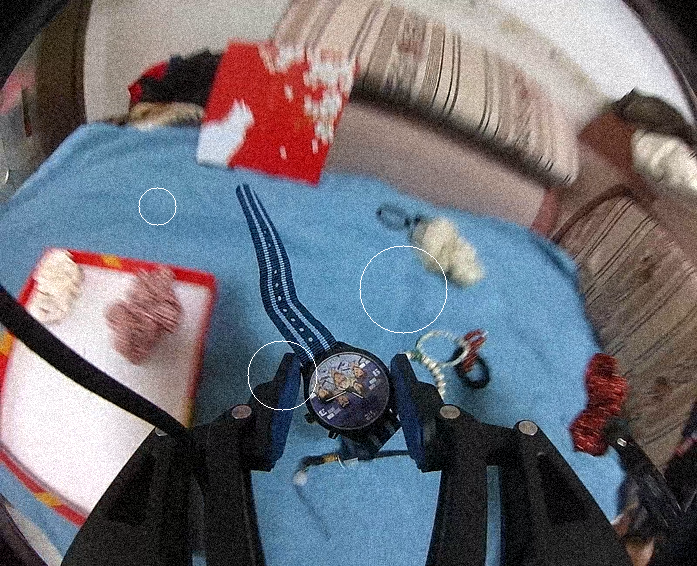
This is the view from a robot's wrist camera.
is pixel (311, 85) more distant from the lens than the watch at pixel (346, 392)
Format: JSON {"result": true}
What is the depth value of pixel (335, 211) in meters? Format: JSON {"result_m": 0.387}
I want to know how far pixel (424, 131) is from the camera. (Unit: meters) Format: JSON {"result_m": 0.447}
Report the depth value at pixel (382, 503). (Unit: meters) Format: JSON {"result_m": 0.170}
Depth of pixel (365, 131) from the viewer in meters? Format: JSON {"result_m": 0.451}
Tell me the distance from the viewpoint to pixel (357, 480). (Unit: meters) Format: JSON {"result_m": 0.180}
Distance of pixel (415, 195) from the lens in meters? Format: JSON {"result_m": 0.534}
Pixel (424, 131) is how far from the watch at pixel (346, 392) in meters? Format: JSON {"result_m": 0.519}
